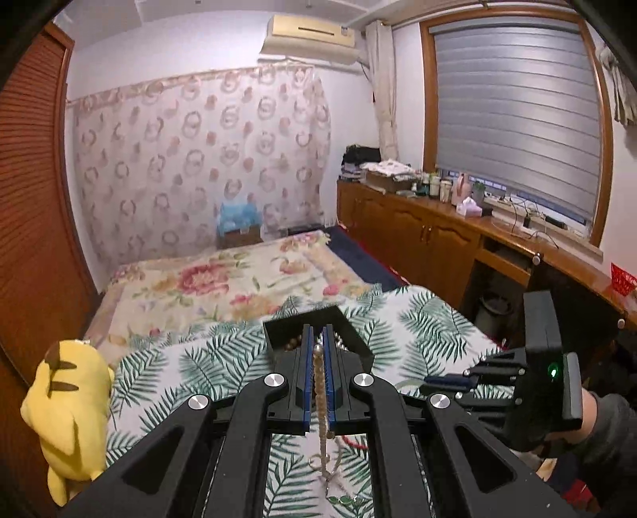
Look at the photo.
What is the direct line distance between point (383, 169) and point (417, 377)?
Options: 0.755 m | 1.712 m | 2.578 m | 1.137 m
1.712 m

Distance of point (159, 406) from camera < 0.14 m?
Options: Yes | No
No

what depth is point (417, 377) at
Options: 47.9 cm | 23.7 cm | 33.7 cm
33.7 cm

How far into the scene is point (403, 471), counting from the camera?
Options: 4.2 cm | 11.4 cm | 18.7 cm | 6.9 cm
4.2 cm

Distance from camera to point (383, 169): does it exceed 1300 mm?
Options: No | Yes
Yes

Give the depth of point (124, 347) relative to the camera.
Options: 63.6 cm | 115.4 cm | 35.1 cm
63.6 cm

